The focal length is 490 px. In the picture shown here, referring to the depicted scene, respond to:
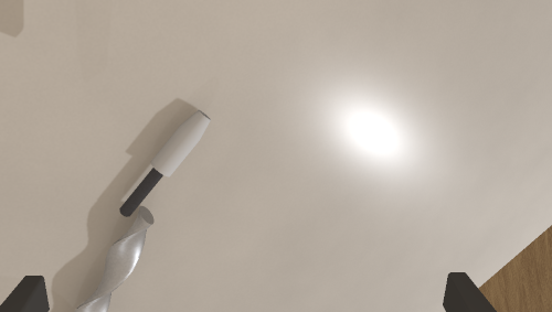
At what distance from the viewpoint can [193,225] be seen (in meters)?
0.171

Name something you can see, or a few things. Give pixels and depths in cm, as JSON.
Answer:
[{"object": "plug", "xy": [168, 159], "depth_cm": 14.4}]

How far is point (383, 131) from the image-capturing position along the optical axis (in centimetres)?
19.3

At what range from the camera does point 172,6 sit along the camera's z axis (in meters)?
0.129

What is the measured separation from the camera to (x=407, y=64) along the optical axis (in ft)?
0.596

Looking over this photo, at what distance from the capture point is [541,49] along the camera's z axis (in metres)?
0.216

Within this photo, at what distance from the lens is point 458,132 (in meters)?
0.217

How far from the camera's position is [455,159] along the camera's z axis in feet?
0.739

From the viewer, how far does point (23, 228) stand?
141 millimetres
